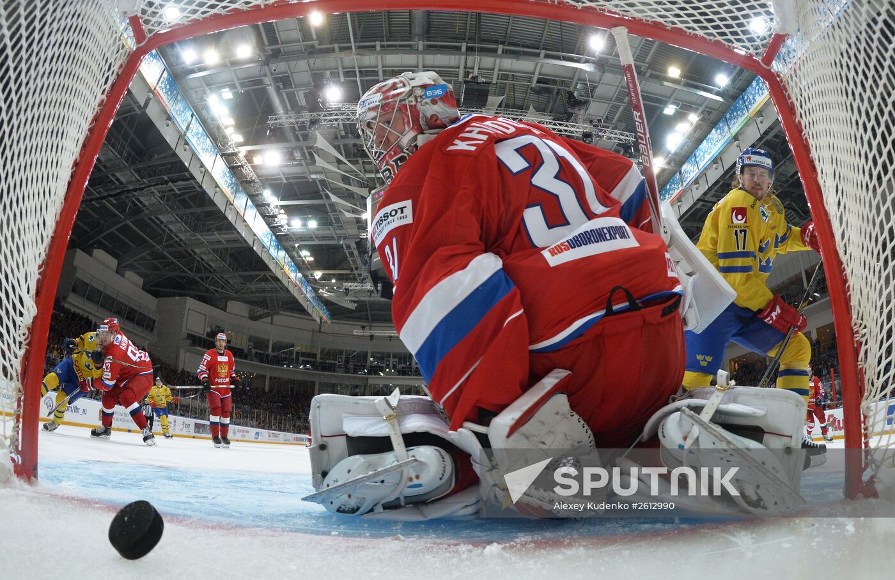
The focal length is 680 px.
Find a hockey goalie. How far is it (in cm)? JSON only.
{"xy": [507, 307], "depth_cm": 140.7}
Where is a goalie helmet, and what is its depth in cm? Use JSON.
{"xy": [403, 117], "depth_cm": 186.0}
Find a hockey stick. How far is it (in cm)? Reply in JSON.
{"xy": [641, 128], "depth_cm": 207.0}
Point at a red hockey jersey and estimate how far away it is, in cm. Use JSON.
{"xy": [510, 252], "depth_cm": 159.4}
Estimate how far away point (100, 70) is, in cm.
199.3
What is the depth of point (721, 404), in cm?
138.3
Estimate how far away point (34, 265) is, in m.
1.801
